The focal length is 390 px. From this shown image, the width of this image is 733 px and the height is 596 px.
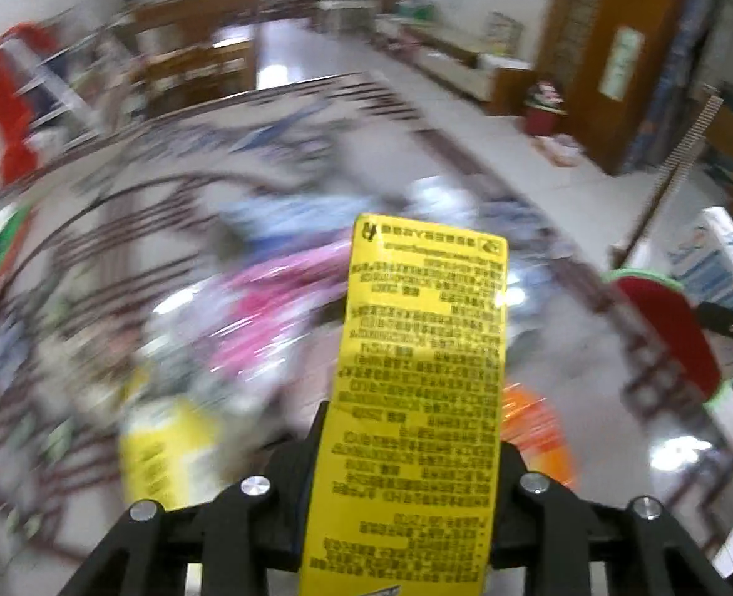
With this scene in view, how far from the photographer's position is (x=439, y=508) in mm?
69

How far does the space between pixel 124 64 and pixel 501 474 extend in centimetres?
194.4

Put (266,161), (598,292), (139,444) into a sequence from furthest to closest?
(266,161), (598,292), (139,444)

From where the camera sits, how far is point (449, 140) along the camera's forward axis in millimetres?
501

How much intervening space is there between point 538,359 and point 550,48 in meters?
2.620

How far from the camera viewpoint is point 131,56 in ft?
4.286

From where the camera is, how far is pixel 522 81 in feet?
7.195

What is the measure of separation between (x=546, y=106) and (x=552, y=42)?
0.518 meters

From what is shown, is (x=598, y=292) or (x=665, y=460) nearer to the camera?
(x=665, y=460)

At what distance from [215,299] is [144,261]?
0.209m

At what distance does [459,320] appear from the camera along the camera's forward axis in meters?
0.087

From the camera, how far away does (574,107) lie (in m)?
2.012

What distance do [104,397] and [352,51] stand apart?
393.2 centimetres

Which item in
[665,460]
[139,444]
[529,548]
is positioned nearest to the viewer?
[529,548]

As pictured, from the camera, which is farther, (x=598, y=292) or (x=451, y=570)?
(x=598, y=292)

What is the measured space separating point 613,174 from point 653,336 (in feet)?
7.570

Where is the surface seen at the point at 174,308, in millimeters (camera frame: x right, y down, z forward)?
(-108, 5, 198)

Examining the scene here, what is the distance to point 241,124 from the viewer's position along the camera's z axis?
0.521m

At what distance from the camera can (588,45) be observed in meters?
1.696

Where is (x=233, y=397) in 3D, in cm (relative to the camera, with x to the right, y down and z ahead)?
(-6.4, 4.7, 17.3)

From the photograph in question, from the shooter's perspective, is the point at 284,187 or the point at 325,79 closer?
the point at 284,187

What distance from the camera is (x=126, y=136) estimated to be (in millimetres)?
524

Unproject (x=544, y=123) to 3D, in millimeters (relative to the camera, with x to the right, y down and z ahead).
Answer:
(1099, -1122, 2067)
